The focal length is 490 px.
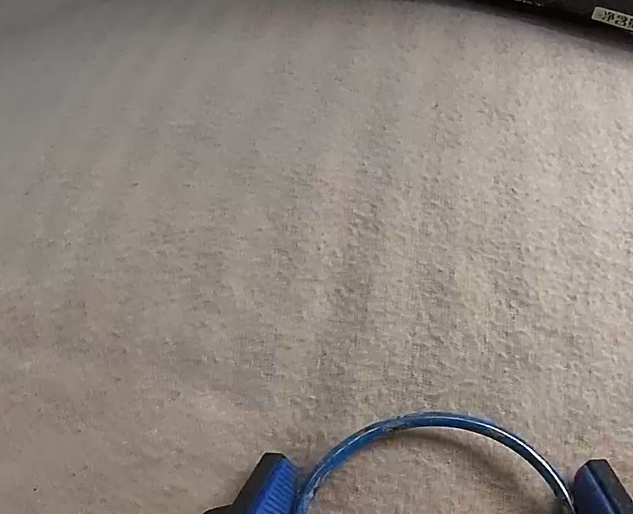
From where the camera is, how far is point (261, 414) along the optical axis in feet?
0.395

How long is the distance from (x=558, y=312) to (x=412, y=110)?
0.279 ft

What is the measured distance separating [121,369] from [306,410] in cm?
5.6

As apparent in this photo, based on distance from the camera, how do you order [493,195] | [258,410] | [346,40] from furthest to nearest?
[346,40], [493,195], [258,410]

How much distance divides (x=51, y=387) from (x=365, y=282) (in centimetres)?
10.0

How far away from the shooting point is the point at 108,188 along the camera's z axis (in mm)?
165

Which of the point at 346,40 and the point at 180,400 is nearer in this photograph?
the point at 180,400

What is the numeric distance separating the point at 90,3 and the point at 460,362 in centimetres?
27.8

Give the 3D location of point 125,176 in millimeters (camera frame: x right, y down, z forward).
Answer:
(-69, -30, 166)

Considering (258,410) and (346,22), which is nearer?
(258,410)

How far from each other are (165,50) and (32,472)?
0.172 meters

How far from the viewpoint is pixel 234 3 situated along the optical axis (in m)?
0.214

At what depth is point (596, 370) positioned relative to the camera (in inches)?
4.45

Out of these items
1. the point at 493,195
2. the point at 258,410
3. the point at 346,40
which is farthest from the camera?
the point at 346,40

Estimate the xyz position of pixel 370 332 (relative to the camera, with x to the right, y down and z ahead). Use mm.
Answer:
(14, 20, 127)

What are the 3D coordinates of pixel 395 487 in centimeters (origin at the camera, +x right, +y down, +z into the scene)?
(1.7, 5.4, 10.7)

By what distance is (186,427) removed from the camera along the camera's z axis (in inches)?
4.77

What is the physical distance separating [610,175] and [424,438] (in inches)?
4.25

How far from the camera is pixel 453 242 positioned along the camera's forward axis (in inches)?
5.40

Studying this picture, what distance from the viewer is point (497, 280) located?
130 millimetres

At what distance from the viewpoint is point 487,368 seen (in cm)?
11.8

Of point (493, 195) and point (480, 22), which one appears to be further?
point (480, 22)

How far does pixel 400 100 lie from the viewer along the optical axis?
16.8 centimetres
